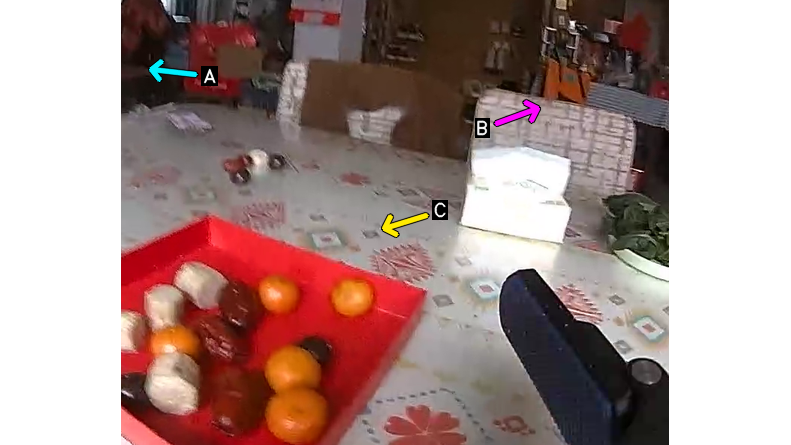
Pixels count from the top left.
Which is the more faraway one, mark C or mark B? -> mark B
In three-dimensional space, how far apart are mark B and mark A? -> 321.5 cm
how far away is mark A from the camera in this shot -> 313.0 cm
